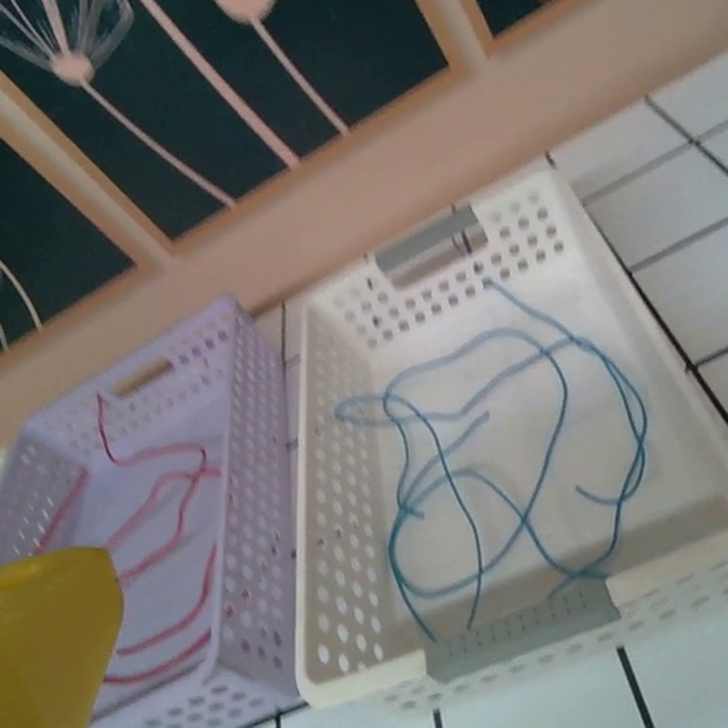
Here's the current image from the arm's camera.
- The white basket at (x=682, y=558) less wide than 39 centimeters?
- yes
